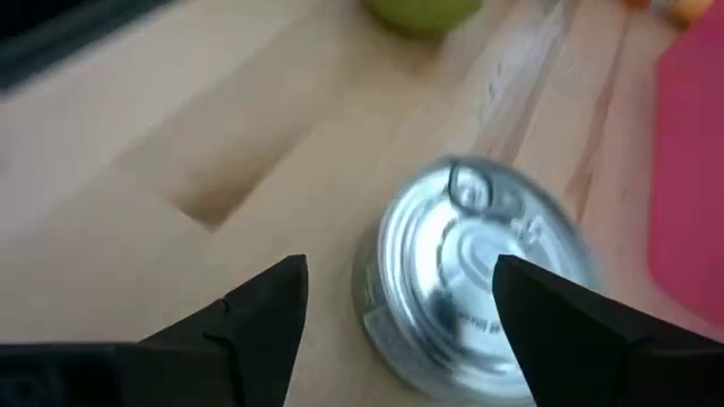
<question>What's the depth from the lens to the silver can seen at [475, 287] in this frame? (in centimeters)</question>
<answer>About 12.0 cm.</answer>
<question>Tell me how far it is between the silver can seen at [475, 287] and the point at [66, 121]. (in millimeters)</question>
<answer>Best guess: 164 mm.</answer>
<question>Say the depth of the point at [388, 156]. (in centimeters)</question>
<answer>17.9 cm, roughly.</answer>
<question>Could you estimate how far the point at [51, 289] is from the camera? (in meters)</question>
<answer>Its depth is about 0.114 m.</answer>
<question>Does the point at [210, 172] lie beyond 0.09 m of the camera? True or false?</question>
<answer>true</answer>
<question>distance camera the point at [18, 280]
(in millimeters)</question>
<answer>It's 112 mm away.</answer>
